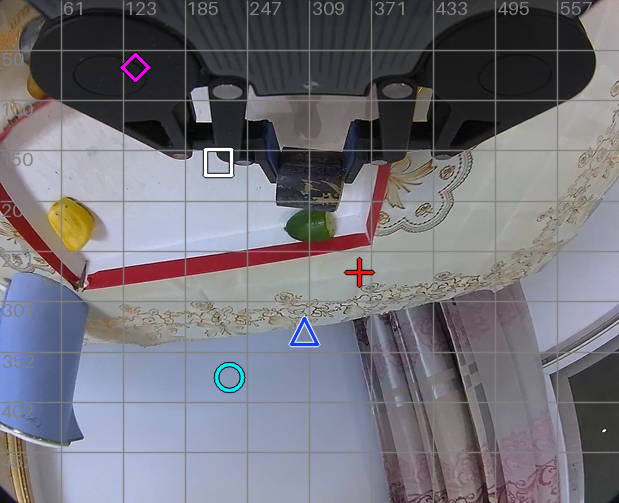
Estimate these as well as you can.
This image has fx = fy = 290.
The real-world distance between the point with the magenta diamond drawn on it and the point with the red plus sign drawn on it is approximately 33.9 cm.
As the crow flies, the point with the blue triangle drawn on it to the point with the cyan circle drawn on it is 36.6 cm.
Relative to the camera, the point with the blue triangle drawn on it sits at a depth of 114.9 cm.
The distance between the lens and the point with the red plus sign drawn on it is 36.1 cm.
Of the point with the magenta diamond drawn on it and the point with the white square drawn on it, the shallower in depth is the point with the magenta diamond drawn on it.
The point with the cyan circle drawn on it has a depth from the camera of 92.1 cm.
